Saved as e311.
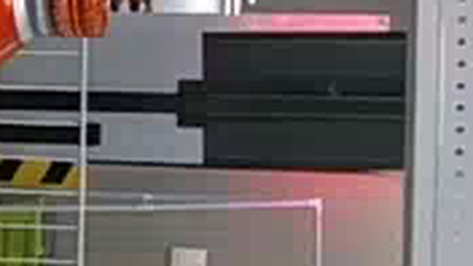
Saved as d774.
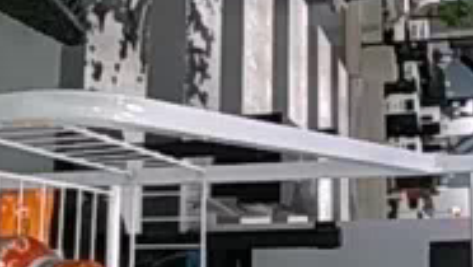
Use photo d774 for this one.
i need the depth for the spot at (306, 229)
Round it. About 163 centimeters
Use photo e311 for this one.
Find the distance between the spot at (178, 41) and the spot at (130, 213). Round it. About 64 centimeters
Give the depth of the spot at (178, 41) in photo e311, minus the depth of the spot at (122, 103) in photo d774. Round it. 177 centimeters
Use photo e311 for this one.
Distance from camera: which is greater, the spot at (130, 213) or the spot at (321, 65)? The spot at (130, 213)
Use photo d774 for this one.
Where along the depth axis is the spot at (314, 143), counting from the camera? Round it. About 37 centimeters
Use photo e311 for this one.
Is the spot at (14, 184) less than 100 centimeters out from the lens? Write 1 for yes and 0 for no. 0
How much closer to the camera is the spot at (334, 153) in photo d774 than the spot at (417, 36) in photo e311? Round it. 7 centimeters
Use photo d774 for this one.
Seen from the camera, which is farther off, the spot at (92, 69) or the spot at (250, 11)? The spot at (250, 11)
